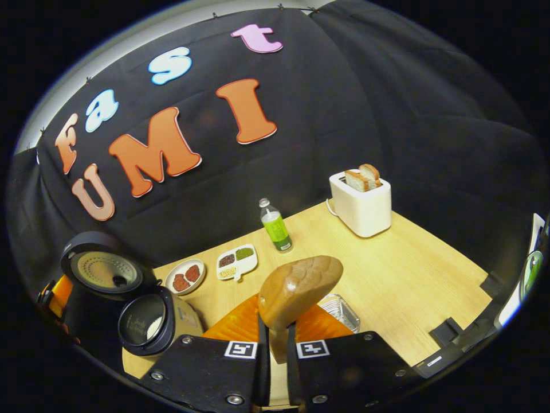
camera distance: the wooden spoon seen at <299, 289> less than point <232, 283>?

yep

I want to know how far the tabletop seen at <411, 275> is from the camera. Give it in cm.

about 31.3 centimetres

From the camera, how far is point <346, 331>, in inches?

about 2.9 inches

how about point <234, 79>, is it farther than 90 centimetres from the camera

nope

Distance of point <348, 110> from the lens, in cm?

about 67.3 centimetres

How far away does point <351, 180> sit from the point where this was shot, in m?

about 0.516 metres

